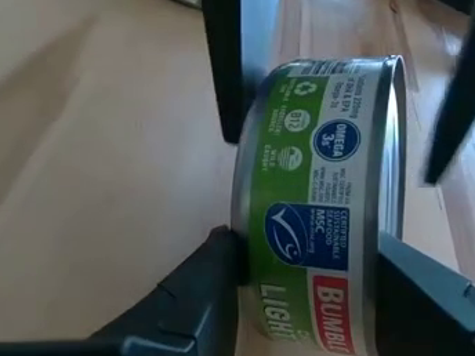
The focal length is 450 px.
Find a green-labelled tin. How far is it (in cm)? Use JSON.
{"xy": [323, 224], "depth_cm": 9.3}
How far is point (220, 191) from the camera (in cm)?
17.7
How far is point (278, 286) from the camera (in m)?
0.100
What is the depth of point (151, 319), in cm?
6.4
